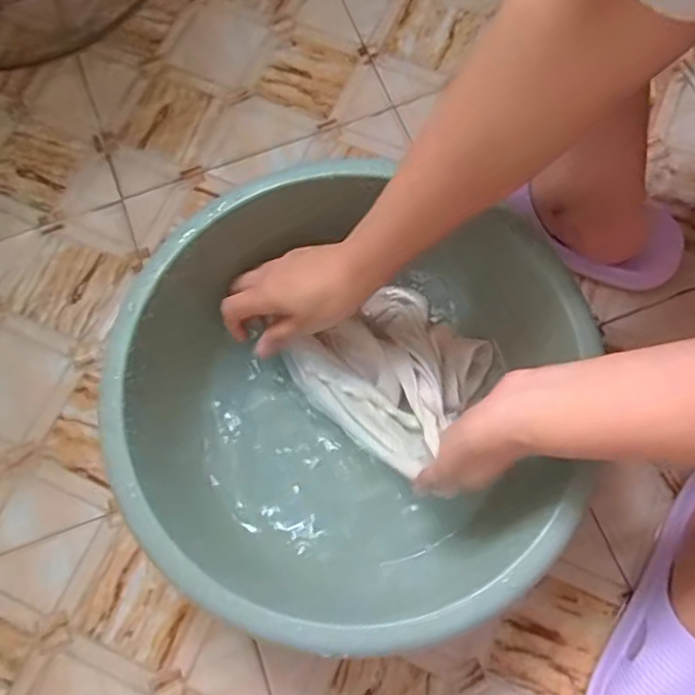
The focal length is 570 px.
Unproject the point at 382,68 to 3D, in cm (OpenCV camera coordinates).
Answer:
(3.9, -30.3, 63.2)

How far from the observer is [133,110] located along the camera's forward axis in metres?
0.622

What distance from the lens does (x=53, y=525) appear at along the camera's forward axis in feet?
1.608

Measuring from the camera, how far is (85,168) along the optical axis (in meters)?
0.607

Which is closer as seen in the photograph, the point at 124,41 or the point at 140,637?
the point at 140,637

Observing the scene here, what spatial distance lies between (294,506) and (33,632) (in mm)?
234

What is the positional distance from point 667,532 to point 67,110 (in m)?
0.706

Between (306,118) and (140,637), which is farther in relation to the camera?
(306,118)

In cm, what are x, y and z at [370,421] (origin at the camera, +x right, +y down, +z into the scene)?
(2.0, 6.3, 48.3)

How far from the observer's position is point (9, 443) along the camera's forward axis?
20.25 inches

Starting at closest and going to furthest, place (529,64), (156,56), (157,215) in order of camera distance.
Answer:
(529,64) → (157,215) → (156,56)

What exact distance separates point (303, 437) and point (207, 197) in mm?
267

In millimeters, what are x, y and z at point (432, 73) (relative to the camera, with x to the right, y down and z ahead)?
(93, -296, 626)

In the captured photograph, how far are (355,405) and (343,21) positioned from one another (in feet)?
1.468

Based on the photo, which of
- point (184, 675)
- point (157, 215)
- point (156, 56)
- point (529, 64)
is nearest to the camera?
point (529, 64)

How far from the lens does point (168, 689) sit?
0.449m

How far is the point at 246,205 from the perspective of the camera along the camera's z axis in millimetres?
444

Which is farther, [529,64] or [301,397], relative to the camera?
[301,397]

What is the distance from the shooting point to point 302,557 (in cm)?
45.6

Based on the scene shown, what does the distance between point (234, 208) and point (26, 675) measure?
0.402m

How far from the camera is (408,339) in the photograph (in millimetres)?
511

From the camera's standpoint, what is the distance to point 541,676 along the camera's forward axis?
44.5 cm

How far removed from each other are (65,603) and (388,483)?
28.3cm
